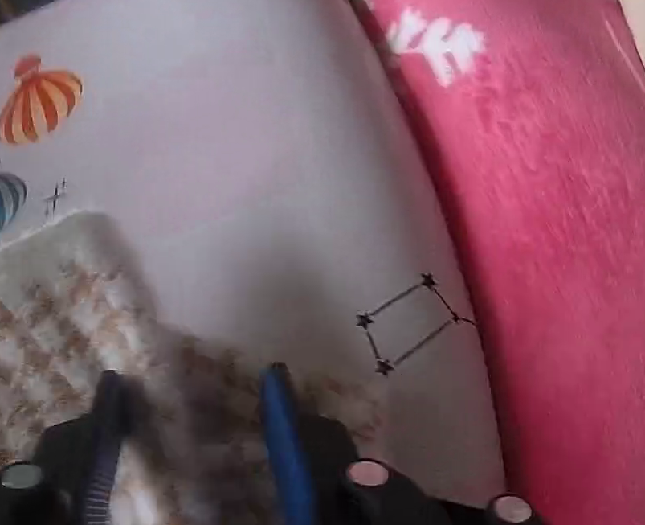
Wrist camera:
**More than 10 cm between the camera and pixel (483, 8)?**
yes

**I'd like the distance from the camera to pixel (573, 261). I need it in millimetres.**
about 157 mm

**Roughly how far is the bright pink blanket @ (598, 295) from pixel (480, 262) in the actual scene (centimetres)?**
about 4.9 cm

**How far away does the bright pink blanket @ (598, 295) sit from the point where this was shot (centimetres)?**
about 14.9 cm

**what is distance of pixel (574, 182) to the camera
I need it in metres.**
about 0.164 m

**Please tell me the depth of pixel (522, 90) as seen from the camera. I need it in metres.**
about 0.184 m

